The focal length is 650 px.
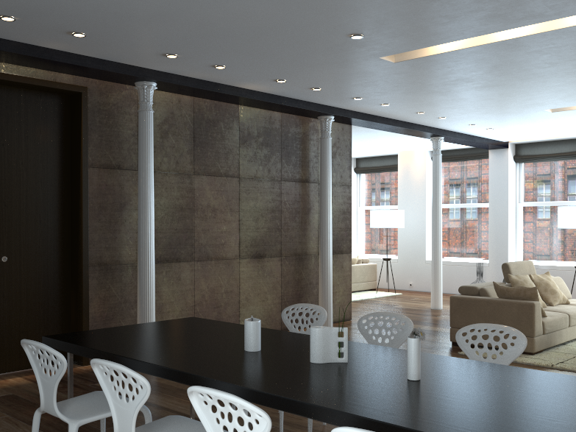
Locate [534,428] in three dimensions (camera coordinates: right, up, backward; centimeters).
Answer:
(83, -72, -221)

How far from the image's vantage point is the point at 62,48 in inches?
229

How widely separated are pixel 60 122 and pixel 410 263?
30.3ft

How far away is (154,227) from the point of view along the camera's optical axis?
6774 millimetres

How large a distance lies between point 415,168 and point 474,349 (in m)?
10.5

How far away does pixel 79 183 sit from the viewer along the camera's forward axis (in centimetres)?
652

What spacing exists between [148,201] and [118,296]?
1.05 meters

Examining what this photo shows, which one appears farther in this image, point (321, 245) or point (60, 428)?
point (321, 245)

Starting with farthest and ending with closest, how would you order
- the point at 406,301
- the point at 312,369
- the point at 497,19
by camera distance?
the point at 406,301 → the point at 497,19 → the point at 312,369

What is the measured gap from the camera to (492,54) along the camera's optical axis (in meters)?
6.16

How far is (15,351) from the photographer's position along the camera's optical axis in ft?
20.3

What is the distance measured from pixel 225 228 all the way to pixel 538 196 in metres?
7.35

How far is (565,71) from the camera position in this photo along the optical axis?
6828mm

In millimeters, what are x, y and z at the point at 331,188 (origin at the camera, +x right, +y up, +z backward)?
(590, 370, -8934)

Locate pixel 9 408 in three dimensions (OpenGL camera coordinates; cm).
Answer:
(-216, -149, -496)

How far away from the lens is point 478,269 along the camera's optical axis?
13085 mm

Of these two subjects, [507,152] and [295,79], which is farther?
[507,152]

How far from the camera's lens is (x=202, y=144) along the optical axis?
764 cm

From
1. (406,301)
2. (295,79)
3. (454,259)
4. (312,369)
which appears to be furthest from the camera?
(454,259)

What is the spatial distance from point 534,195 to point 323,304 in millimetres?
5981

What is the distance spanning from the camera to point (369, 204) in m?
15.3

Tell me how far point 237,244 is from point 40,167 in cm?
258

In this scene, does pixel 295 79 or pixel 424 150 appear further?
pixel 424 150
